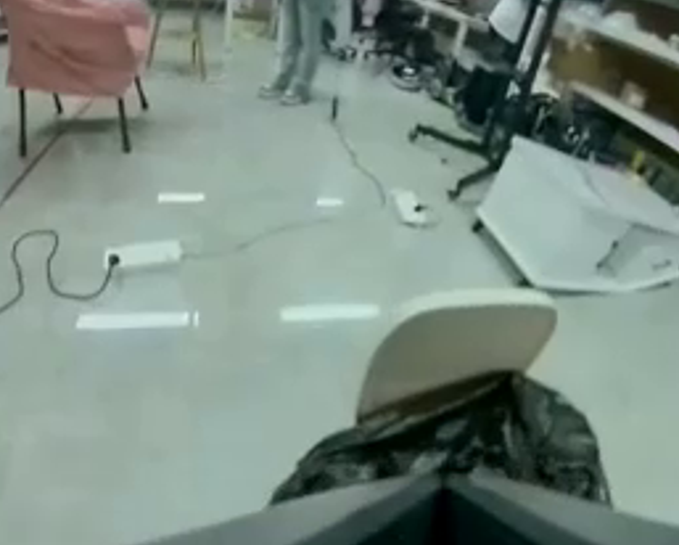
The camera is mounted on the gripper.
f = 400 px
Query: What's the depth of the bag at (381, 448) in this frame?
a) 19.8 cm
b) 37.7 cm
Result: b)
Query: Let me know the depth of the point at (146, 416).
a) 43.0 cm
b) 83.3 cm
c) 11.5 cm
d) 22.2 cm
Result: b)
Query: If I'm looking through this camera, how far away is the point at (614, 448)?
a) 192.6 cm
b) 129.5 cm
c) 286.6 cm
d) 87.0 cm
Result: d)
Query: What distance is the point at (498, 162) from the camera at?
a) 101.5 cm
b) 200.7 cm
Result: b)
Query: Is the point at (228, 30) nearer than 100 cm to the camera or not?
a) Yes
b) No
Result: b)
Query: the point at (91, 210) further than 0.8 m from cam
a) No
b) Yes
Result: b)
